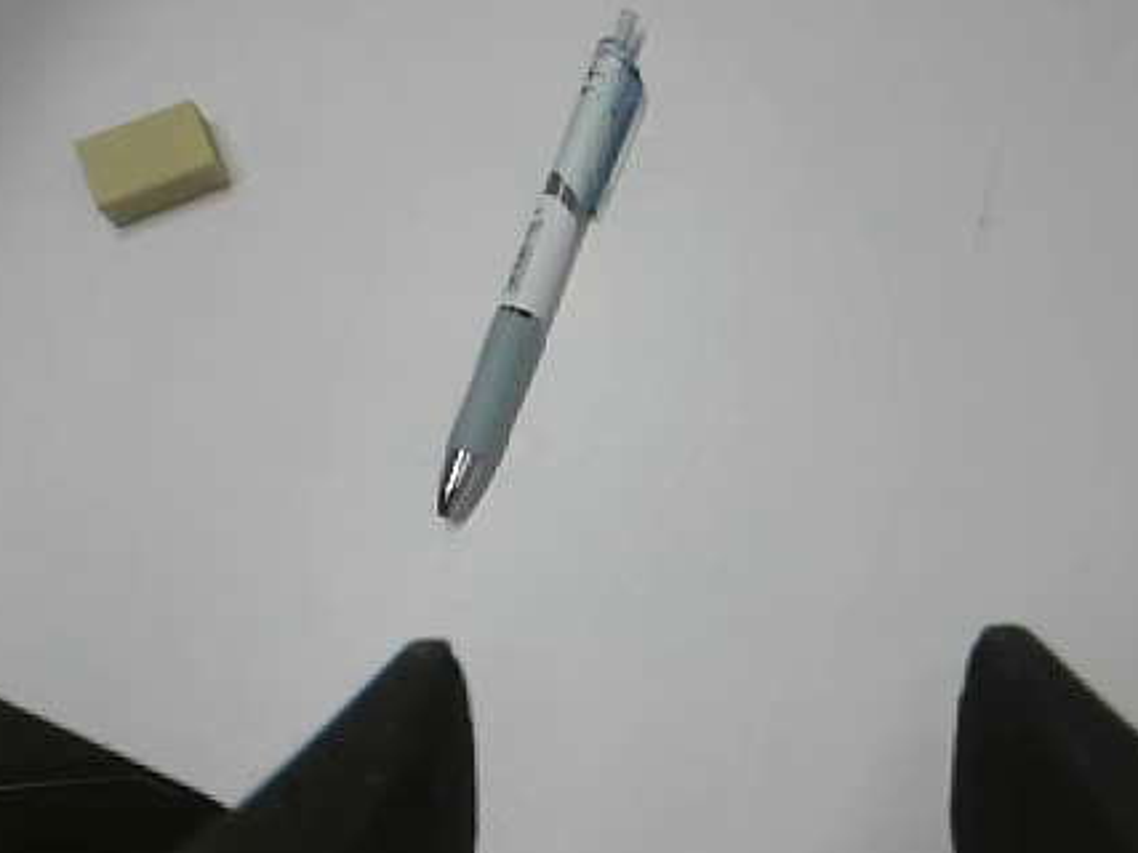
The real-world length of the eraser comes to approximately 3.3 cm.
Side to side, the width of the eraser is about 2.3 cm.
Measured point to point, the eraser located at (150,163) and the pen located at (611,97) are 11.7 cm apart.
The eraser has a depth from the camera of 33.2 cm.
